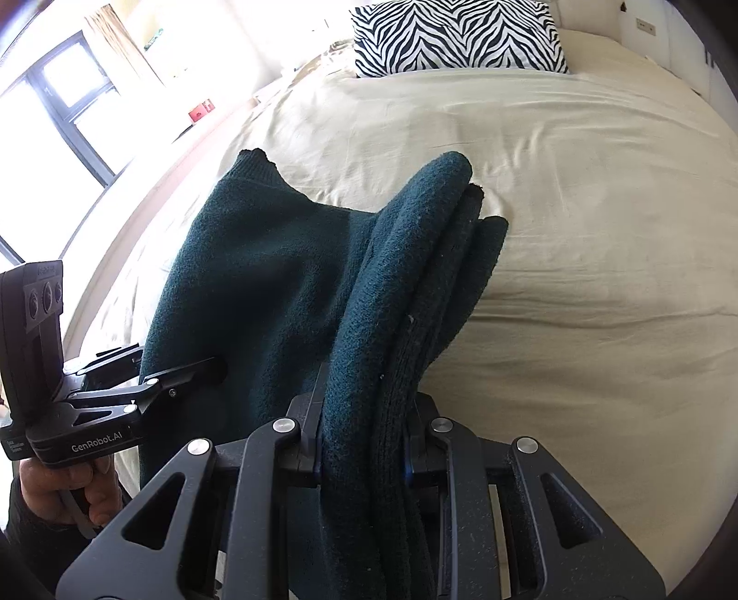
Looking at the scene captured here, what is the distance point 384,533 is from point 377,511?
13mm

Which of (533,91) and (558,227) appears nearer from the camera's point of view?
(558,227)

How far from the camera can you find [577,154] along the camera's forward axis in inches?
11.07

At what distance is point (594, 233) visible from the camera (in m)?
0.222

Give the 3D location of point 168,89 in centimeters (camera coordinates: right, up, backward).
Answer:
(-163.8, 174.8, -149.1)

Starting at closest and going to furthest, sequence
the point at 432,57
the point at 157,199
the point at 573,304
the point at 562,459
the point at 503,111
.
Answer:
1. the point at 562,459
2. the point at 573,304
3. the point at 503,111
4. the point at 432,57
5. the point at 157,199

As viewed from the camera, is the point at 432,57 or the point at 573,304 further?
the point at 432,57

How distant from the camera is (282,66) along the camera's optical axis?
1619mm

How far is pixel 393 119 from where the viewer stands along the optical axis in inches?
17.93

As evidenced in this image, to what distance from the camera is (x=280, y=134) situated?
0.595m

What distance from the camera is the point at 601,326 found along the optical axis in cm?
18.2

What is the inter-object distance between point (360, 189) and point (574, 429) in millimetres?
366

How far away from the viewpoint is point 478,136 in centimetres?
35.9

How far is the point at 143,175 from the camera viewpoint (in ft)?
5.368

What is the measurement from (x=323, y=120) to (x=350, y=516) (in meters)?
0.680

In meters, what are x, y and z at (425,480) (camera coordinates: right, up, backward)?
(0.018, -0.050, -0.065)

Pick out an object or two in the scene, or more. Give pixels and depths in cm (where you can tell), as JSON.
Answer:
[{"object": "red box", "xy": [201, 110], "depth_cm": 178.0}, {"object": "bright window", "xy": [60, 93]}]

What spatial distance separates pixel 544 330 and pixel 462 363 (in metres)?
0.077
